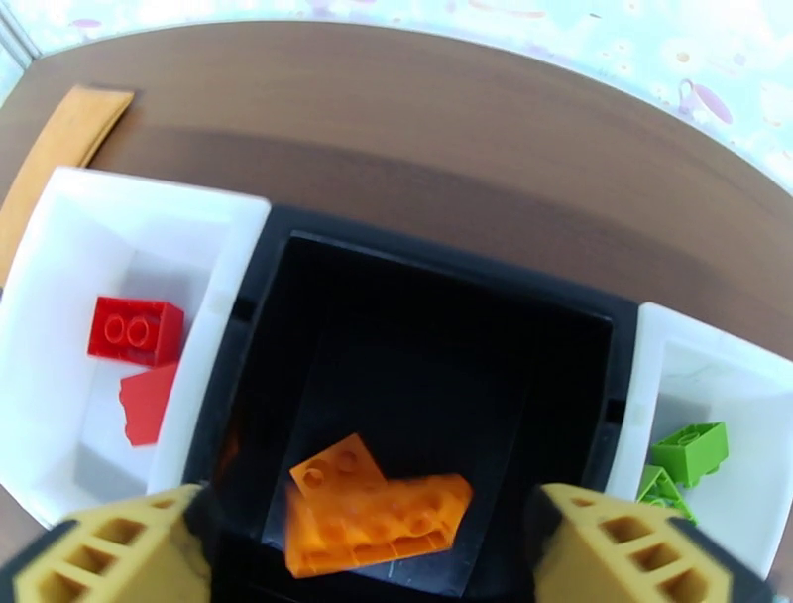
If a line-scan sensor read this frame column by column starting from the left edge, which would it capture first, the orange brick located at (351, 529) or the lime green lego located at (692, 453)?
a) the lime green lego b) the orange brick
b

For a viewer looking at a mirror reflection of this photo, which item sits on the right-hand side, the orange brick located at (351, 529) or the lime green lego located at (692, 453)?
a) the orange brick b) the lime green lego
a

